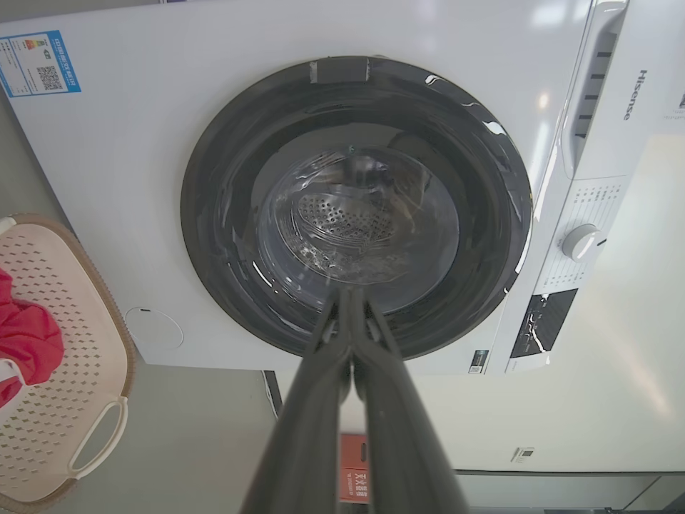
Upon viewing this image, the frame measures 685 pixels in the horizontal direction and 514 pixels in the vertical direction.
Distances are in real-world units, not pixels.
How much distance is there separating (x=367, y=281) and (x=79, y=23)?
1.776 ft

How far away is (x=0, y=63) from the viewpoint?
18.55 inches

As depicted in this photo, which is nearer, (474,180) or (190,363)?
(474,180)

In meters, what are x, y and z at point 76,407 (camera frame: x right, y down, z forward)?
(-0.383, 0.218, 0.499)

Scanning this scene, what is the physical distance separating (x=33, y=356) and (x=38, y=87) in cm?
36.1

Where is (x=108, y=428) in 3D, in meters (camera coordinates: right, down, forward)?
(-0.338, 0.249, 0.500)

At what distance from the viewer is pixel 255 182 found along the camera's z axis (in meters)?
0.517

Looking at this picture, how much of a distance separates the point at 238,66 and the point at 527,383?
1.201 metres

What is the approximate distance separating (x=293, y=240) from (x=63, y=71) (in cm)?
38.4

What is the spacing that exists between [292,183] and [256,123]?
107 millimetres

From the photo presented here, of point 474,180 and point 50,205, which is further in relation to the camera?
point 50,205

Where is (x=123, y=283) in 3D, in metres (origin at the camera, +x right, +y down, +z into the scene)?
(-0.390, 0.047, 0.636)

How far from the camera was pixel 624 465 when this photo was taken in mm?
1295

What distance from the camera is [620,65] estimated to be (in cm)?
43.0

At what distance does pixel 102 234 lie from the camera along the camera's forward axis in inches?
23.18

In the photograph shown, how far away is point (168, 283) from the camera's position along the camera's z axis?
62.7 cm

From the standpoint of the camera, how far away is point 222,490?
114.6 cm

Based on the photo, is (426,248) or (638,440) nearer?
(426,248)

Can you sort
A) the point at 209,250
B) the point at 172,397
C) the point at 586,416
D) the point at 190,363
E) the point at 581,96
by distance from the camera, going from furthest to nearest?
the point at 586,416
the point at 172,397
the point at 190,363
the point at 209,250
the point at 581,96

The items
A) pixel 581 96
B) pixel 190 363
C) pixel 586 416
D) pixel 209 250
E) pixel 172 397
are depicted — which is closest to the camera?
pixel 581 96

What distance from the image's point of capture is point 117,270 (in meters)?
0.624

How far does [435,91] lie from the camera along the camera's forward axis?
423 millimetres

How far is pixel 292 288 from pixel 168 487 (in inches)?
26.74
